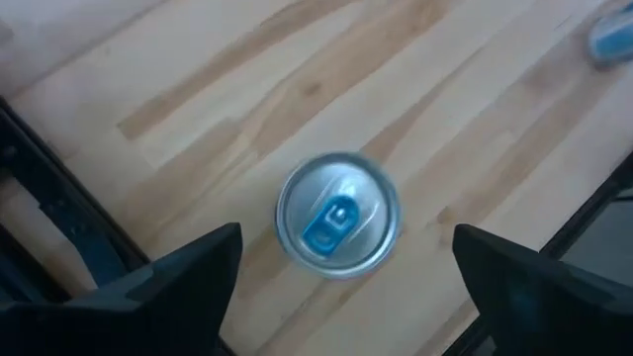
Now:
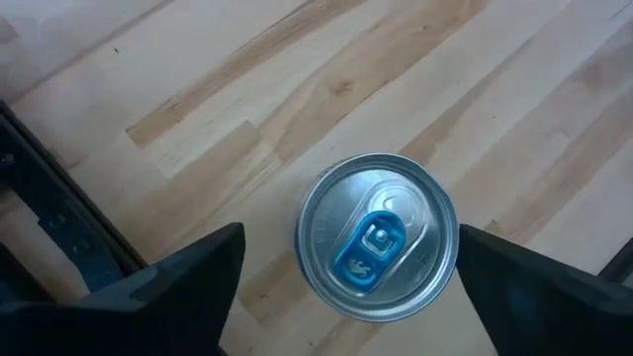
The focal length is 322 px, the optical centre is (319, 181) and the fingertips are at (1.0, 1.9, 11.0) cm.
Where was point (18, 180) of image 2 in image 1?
[19, 169]
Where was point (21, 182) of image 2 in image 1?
[22, 170]
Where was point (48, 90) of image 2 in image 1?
[44, 88]
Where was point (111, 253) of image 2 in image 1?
[106, 236]
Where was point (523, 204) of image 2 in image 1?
[473, 193]
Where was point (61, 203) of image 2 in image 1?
[61, 191]
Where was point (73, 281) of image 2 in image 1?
[71, 260]
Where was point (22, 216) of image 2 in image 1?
[22, 200]
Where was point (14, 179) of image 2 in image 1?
[15, 168]
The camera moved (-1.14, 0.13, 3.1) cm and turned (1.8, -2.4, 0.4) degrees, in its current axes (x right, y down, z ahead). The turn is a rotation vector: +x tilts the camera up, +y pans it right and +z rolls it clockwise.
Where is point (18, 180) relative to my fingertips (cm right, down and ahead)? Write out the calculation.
In image 1: (19, 169)
Lens distortion: small
With the camera's turn undone = (19, 169) rotated by (-1.8, 2.4, -0.4) degrees = (43, 181)
Shift in x = 43 - 18 = 25 px
Pixels from centre = 43 - 319 = -276 px
Depth = (focal length · move right - pixels from centre · move ahead) / shift = (322 · (-1.14) - (-276) · 3.1) / 25 = (-367.08 - (-855.6)) / 25 = 488.52 / 25 = 19.5 cm
Right of the camera ≈ -18.5 cm
Down from the camera ≈ -0.1 cm
Offset = (right, down, depth) - fingertips = (-18.5, -0.1, 19.5) - (1.0, 1.9, 11.0) = (-19.5, -2.0, 8.5) cm
Between the fingers? no
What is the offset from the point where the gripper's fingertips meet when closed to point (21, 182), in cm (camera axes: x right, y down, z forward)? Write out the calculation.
In image 1: (22, 170)
Lens distortion: small
With the camera's turn undone = (22, 170) rotated by (-1.8, 2.4, -0.4) degrees = (46, 182)
Shift in x = 46 - 21 = 25 px
Pixels from centre = 46 - 319 = -273 px
Depth = (focal length · move right - pixels from centre · move ahead) / shift = (322 · (-1.14) - (-273) · 3.1) / 25 = (-367.08 - (-846.3)) / 25 = 479.22 / 25 = 19.2 cm
Right of the camera ≈ -18.0 cm
Down from the camera ≈ 0.1 cm
Offset = (right, down, depth) - fingertips = (-18.0, 0.1, 19.2) - (1.0, 1.9, 11.0) = (-19.0, -1.8, 8.2) cm
Between the fingers? no
